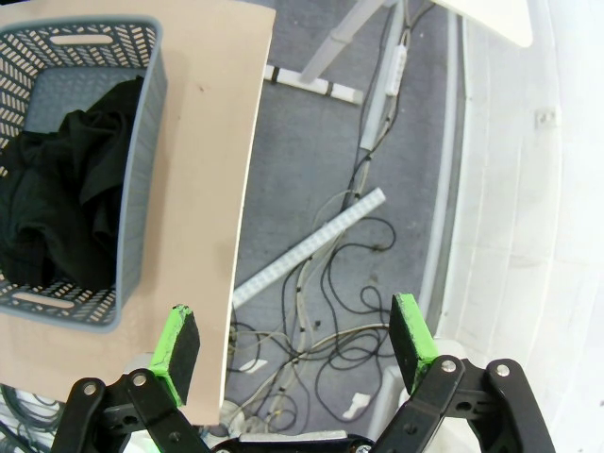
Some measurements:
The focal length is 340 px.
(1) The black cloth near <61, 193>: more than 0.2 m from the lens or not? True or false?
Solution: True
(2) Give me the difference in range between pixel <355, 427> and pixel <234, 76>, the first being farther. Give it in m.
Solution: 1.10 m
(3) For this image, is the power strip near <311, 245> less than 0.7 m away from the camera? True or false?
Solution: False
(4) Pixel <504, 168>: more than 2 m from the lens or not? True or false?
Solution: False
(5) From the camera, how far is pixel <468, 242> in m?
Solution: 1.36 m
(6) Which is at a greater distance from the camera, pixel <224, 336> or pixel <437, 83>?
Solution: Pixel <437, 83>
